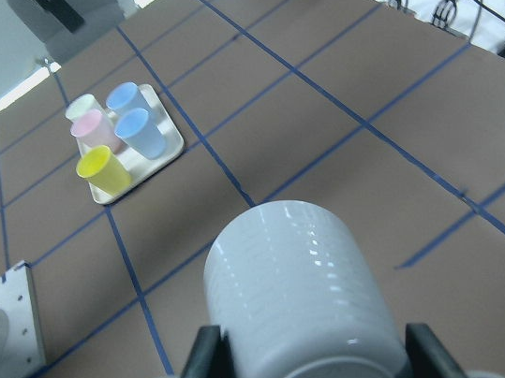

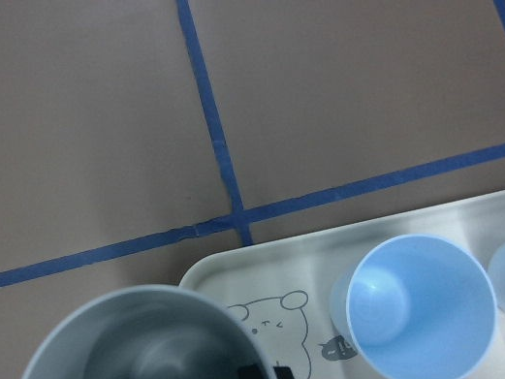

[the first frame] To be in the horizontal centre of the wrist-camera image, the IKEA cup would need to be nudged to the right.
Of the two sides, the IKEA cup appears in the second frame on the right.
